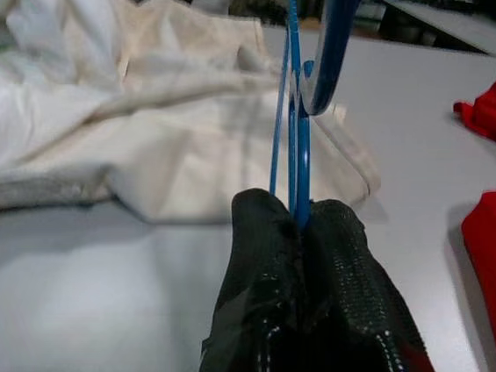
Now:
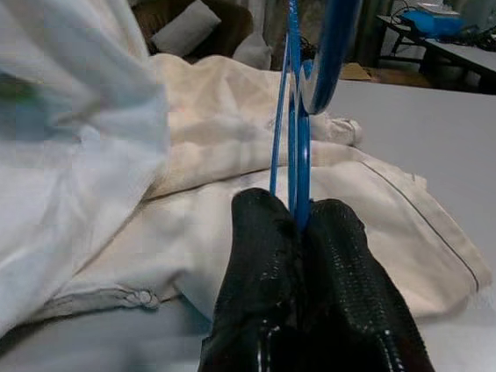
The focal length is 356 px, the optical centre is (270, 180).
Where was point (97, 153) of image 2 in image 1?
[31, 75]
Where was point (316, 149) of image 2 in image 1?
[247, 82]
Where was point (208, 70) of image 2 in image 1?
[151, 11]
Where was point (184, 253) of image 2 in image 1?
[113, 156]
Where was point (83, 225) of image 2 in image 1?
[18, 130]
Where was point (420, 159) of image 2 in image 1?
[350, 100]
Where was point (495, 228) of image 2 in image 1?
[402, 154]
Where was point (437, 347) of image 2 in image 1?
hidden
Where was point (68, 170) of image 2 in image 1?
[2, 86]
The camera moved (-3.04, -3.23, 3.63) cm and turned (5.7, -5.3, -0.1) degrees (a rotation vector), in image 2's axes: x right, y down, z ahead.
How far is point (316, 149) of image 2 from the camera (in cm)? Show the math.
Match in image 1: (247, 82)
Lens distortion: small
Corrected for the turn = (247, 82) rotated by (-5.7, 5.3, 0.1) degrees = (280, 119)
Disparity in x = 280 - 316 = -36 px
Pixels from centre = 280 - 270 = 10 px
Depth = (focal length * move right - pixels from centre * move ahead) / disparity = (356 * (-3.04) - 10 * 3.63) / (-36) = (-1082.24 - 36.3) / (-36) = -1118.54 / (-36) = 31.1 cm
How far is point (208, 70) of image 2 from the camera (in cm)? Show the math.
Match in image 1: (151, 11)
Lens distortion: small
Corrected for the turn = (151, 11) rotated by (-5.7, 5.3, 0.1) degrees = (191, 56)
Disparity in x = 191 - 208 = -17 px
Pixels from centre = 191 - 270 = -79 px
Depth = (focal length * move right - pixels from centre * move ahead) / disparity = (356 * (-3.04) - (-79) * 3.63) / (-17) = (-1082.24 - (-286.77)) / (-17) = -795.47 / (-17) = 46.8 cm
